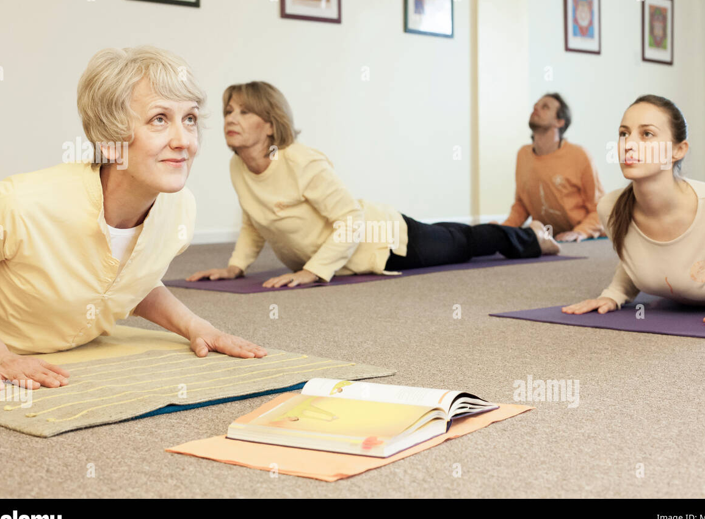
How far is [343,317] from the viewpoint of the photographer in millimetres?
2543

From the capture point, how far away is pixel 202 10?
202 inches

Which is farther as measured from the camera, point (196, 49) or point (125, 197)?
point (196, 49)

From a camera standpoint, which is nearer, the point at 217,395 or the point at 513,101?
the point at 217,395

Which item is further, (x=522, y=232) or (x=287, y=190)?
(x=522, y=232)

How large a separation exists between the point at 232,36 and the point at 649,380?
13.6ft

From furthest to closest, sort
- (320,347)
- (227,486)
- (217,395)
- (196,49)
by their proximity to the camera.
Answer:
(196,49) → (320,347) → (217,395) → (227,486)

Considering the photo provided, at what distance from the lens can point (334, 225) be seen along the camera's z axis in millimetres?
3260

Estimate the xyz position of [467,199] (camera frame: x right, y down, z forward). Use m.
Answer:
(0.88, -0.45, 6.59)

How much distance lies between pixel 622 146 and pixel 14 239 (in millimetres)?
1485

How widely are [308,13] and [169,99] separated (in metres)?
4.16

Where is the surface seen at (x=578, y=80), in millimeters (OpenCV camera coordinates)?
(1880, -1487, 7158)

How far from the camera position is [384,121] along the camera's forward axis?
603 centimetres

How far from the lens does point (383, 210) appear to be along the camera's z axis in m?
3.57

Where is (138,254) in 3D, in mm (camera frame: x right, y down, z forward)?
(-428, -9, 1743)

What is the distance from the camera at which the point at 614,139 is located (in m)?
7.53

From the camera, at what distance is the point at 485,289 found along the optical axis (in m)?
3.11

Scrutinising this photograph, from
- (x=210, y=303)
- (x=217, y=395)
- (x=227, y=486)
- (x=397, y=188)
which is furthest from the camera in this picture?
(x=397, y=188)

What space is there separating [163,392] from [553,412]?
0.68 meters

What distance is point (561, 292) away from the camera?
3.00 metres

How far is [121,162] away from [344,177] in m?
4.23

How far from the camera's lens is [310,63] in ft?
18.4

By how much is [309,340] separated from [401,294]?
875mm
